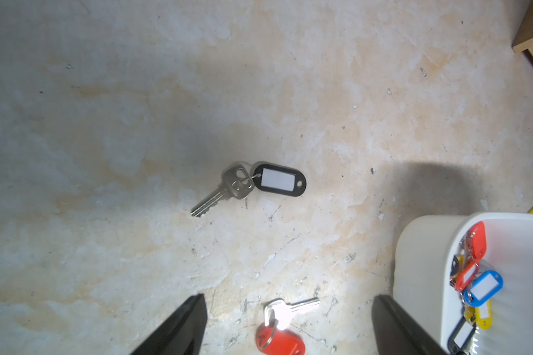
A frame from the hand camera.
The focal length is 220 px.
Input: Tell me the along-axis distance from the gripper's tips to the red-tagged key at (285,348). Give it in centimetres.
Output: 4 centimetres
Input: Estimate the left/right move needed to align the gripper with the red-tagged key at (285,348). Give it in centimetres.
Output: Left 1 centimetre
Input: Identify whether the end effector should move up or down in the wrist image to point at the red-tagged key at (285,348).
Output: Down
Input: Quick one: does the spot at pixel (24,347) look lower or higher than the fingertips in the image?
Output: Lower
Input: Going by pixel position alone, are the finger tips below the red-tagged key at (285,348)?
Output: No
